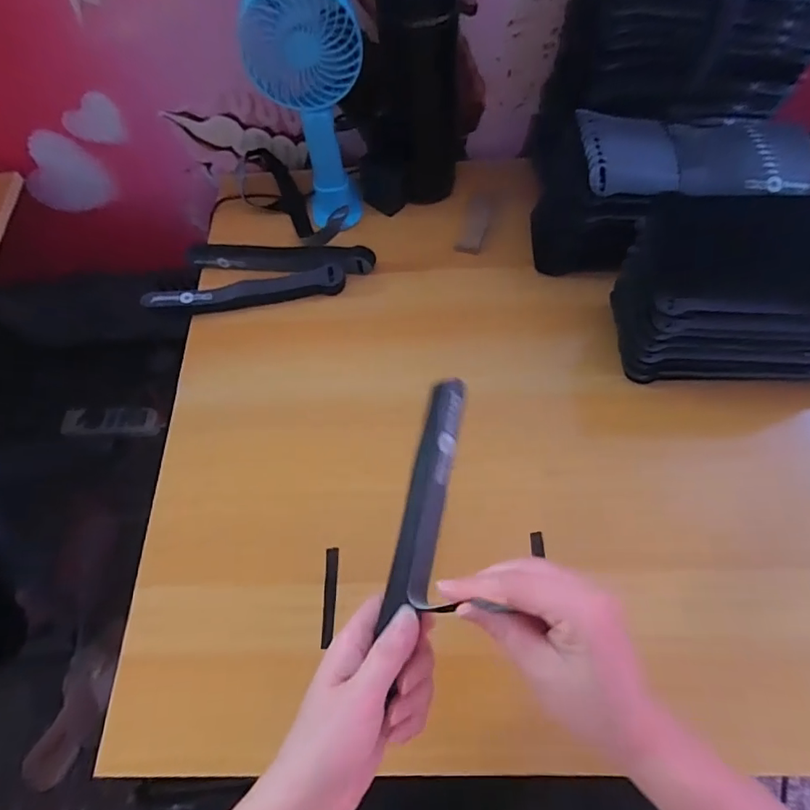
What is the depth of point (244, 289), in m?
0.506
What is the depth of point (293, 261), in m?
0.523
